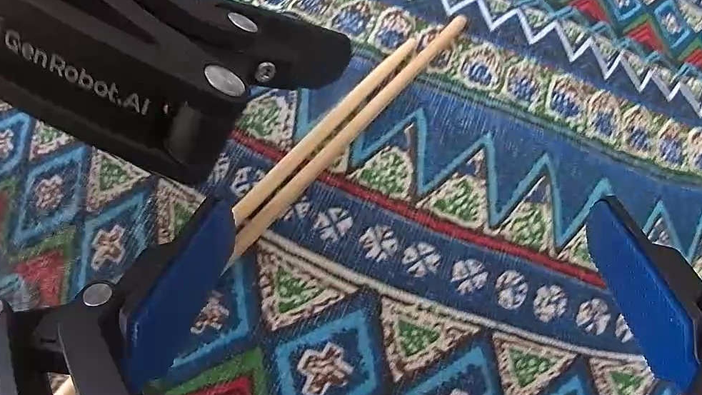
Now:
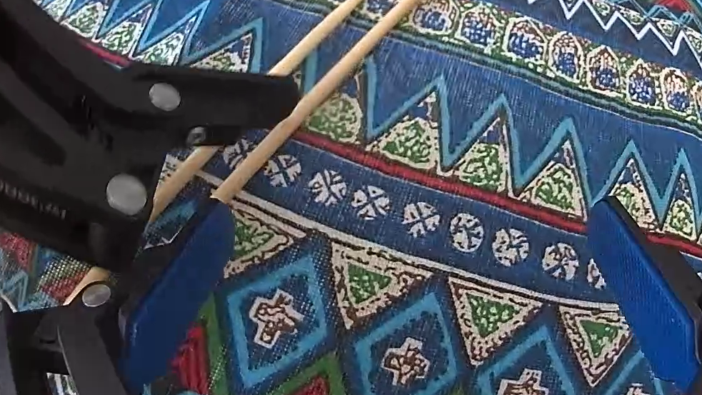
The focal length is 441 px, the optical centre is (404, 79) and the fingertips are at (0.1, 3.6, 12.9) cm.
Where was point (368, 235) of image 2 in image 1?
[418, 291]
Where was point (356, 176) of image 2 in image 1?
[407, 232]
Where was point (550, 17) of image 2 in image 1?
[590, 75]
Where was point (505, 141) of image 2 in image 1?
[549, 200]
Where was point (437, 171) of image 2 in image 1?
[484, 230]
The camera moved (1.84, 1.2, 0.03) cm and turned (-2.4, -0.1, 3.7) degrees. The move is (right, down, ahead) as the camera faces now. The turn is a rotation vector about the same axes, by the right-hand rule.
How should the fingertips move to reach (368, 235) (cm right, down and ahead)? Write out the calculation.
Same point in image 1: (418, 291)
Lens distortion: too large to triangulate
Depth by eye ≈ 12.0 cm
Right of the camera ≈ -1.1 cm
Down from the camera ≈ 4.4 cm
From the fingertips = (right, down, depth) − fingertips = (-1.1, 4.4, 12.0) − (0.1, 3.6, 12.9) = (-1.2, 0.8, -0.9) cm
Would the fingertips close on that exact spot? yes
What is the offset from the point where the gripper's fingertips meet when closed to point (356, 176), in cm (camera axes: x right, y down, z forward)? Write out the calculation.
Same point in image 1: (407, 232)
Lens distortion: small
Without the rotation = (407, 232) rotated by (2.4, 0.1, -3.7) degrees = (417, 211)
Shift in x = 417 − 356 = 61 px
Pixels from centre = 417 − 404 = 13 px
Depth = (focal length × move right − pixels from centre × move ahead) ÷ shift = (441 × 1.84 − 13 × 0.03) ÷ 61 = (811.44 − 0.39) ÷ 61 = 811.05 ÷ 61 = 13.3 cm
Right of the camera = (x − centre x) × depth ÷ focal length = (356 − 404) × 13.3 ÷ 441 = -1.4 cm
Down from the camera = (y − centre y) × depth ÷ focal length = (176 − 79) × 13.3 ÷ 441 = 2.9 cm
From the fingertips = (right, down, depth) − fingertips = (-1.4, 2.9, 13.3) − (0.1, 3.6, 12.9) = (-1.5, -0.7, 0.4) cm
Would the fingertips close on that exact spot? maybe
